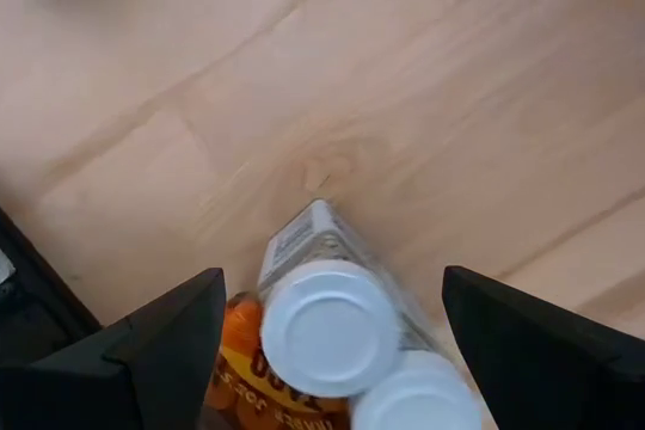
does the orange-printed pouch fall within 10 cm of gripper tips
1. No 2. Yes
2. Yes
what correction lines the end effector up with the white-capped jar at x=342, y=323? horizontal and vertical
1 cm right; 2 cm down
How much distance separates the camera from the white-capped jar at x=342, y=323?
1. 12 cm 2. 26 cm 3. 3 cm 4. 6 cm
1. 12 cm
